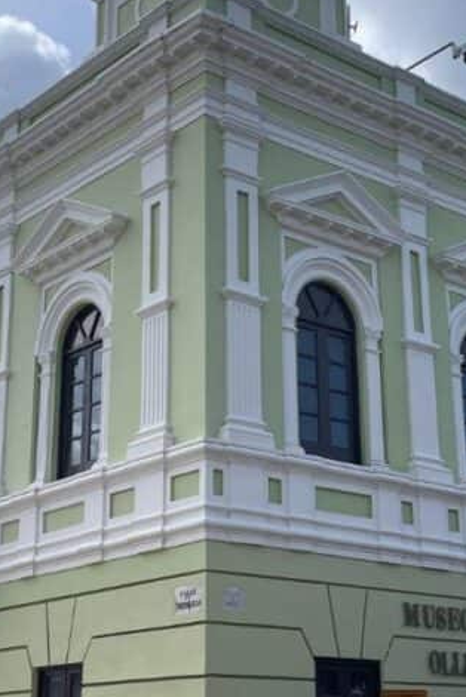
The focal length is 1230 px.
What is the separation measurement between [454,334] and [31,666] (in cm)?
732

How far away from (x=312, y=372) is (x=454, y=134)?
15.6ft

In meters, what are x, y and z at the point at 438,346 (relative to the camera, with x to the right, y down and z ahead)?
(2.85, -0.03, 17.03)

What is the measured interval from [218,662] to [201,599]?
0.69 m

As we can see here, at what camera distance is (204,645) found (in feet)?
42.6

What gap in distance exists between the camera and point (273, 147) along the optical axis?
16.0 metres

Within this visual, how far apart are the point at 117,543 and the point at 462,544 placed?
4.60 metres

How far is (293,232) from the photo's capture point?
1587 centimetres

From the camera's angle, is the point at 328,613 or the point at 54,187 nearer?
the point at 328,613

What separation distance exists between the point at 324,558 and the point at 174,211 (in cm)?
466

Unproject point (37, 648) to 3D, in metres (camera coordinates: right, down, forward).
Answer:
(-2.45, 3.77, 15.39)

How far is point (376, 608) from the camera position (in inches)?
579

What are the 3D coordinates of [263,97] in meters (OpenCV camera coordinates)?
(0.40, -3.28, 16.16)

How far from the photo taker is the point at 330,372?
15.8 m

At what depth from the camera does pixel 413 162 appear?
17.7 m

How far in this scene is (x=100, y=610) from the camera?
1462 cm

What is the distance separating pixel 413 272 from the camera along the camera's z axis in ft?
56.2

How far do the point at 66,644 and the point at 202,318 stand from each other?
14.3 feet

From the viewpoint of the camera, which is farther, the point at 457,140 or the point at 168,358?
the point at 457,140

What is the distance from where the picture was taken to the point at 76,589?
1505cm

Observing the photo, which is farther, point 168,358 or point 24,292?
point 24,292
